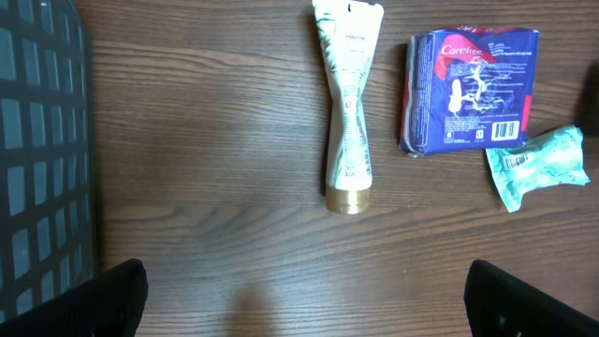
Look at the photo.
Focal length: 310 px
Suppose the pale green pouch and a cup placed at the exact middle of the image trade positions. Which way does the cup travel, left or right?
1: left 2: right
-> 2
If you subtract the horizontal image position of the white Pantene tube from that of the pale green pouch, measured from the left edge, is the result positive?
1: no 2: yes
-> 2
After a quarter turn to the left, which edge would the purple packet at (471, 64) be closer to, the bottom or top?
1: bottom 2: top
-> 2
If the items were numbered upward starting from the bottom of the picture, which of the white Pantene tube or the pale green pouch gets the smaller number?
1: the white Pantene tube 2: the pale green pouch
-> 2
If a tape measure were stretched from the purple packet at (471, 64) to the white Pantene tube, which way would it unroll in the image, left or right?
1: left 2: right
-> 1
